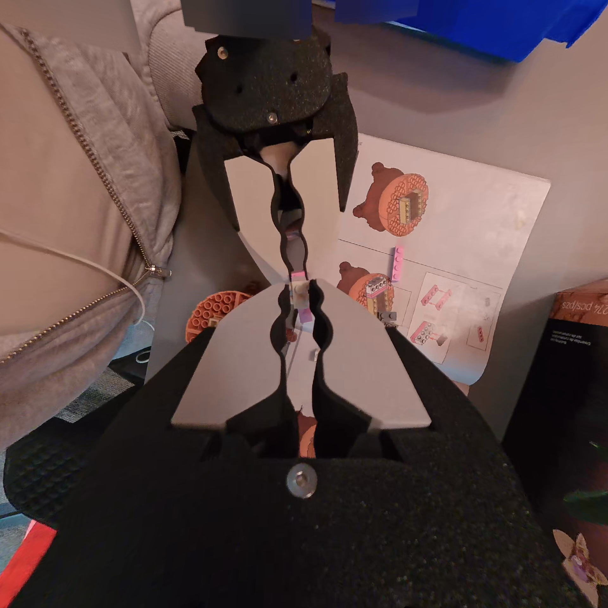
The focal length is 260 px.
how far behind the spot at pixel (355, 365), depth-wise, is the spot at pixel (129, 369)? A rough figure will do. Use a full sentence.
Measured from the camera, the spot at pixel (129, 369) sits behind the spot at pixel (355, 365) by 0.32 m.
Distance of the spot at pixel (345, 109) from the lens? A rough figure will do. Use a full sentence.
The distance between the lens and the spot at pixel (345, 109) is 0.14 m.
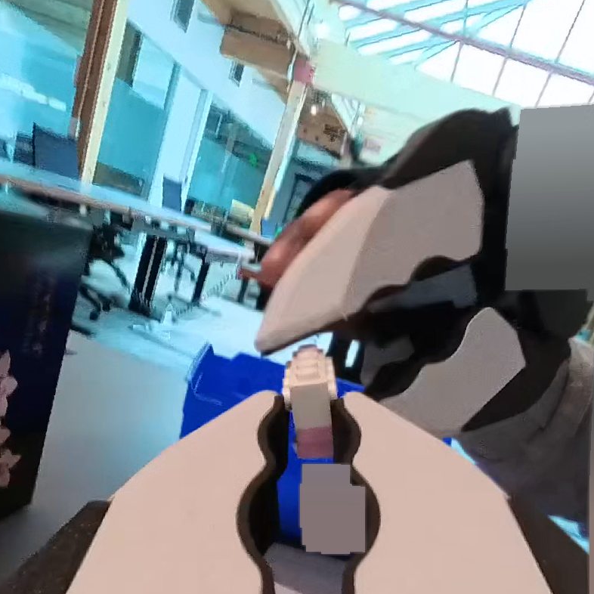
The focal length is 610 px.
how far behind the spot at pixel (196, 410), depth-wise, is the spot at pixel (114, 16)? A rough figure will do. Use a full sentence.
Measured from the camera, the spot at pixel (114, 16) sits behind the spot at pixel (196, 410) by 4.12 m.
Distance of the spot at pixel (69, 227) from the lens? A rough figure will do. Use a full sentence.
The distance between the lens and the spot at pixel (69, 227) is 0.36 m.
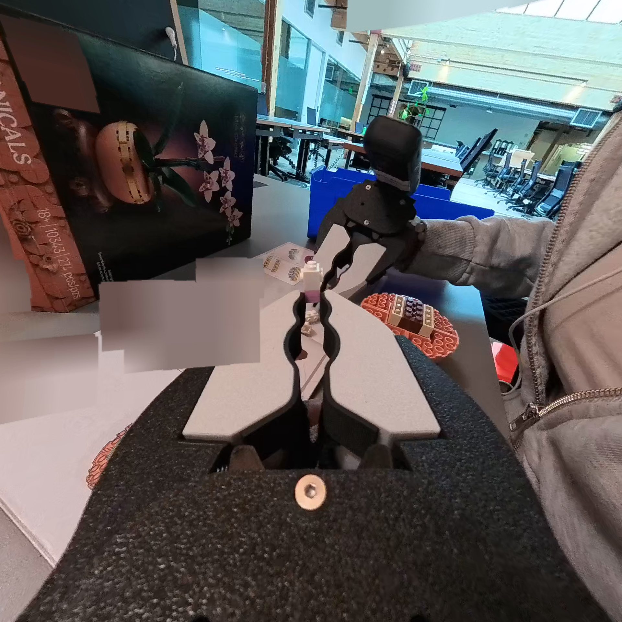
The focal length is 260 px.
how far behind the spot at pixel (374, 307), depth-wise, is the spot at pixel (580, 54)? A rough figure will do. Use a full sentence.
Measured from the camera, the spot at pixel (580, 54) sits behind the spot at pixel (374, 307) by 3.94 m.
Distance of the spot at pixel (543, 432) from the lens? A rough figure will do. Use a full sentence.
The distance between the lens and the spot at pixel (543, 432) is 0.17 m.
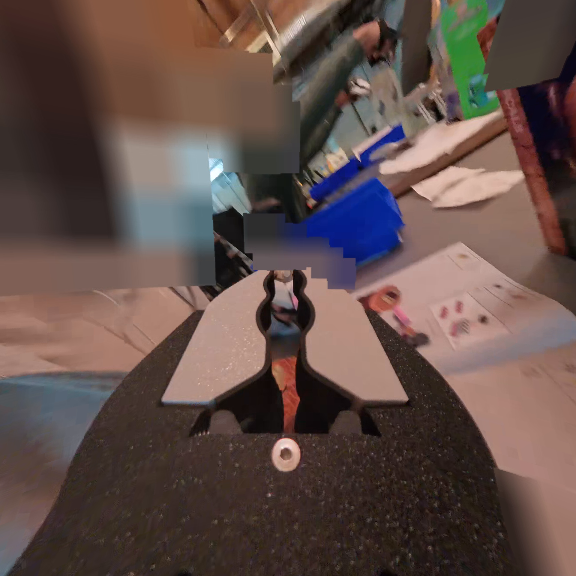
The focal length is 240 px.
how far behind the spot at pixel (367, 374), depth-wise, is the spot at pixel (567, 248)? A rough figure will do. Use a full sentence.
Measured from the camera, the spot at pixel (567, 248) sits behind the spot at pixel (367, 374) by 0.13 m.
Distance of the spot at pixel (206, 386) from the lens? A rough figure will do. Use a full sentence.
The distance between the lens and the spot at pixel (206, 386) is 0.07 m.
